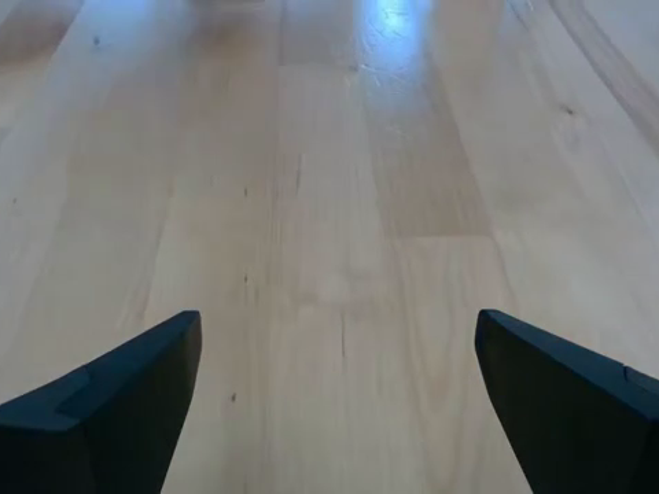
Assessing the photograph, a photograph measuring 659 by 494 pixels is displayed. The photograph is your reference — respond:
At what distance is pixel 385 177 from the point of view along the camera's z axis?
8.33 inches

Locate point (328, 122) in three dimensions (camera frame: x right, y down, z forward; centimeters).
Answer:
(-0.1, -6.5, 23.4)

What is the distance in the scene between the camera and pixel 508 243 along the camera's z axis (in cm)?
19.3

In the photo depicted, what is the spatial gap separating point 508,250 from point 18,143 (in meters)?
0.239

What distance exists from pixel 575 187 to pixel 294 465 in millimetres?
176

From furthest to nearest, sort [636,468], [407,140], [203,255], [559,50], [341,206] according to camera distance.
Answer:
1. [559,50]
2. [407,140]
3. [341,206]
4. [203,255]
5. [636,468]

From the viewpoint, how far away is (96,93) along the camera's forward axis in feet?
0.783

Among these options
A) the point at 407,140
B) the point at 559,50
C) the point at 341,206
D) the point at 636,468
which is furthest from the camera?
the point at 559,50

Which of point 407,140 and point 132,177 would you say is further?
point 407,140

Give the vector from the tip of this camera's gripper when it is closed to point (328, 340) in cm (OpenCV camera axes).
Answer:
(-0.1, 1.4, 5.1)

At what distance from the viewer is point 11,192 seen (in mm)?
192

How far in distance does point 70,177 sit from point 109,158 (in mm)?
20

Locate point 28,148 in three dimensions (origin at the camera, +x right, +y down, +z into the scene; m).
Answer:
(-0.151, -0.049, 0.210)

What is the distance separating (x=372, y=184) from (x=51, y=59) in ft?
0.700

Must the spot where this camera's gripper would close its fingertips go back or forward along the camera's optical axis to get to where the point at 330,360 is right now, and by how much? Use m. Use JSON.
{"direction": "forward", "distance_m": 0.046}

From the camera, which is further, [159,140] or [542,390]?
[159,140]

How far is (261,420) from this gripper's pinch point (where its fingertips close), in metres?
0.053

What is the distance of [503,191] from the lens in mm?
211

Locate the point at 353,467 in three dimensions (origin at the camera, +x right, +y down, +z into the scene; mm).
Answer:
(7, 68, 136)

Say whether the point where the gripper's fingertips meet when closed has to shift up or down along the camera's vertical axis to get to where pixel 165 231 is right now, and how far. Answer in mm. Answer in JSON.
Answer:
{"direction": "up", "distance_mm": 27}

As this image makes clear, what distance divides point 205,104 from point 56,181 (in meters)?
0.086

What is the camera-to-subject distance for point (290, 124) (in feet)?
0.759

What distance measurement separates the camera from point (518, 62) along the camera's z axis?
27.8 centimetres

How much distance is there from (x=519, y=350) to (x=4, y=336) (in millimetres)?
168

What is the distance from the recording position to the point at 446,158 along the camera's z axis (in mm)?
222

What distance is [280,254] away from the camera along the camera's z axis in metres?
0.182

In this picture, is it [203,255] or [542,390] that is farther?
[203,255]
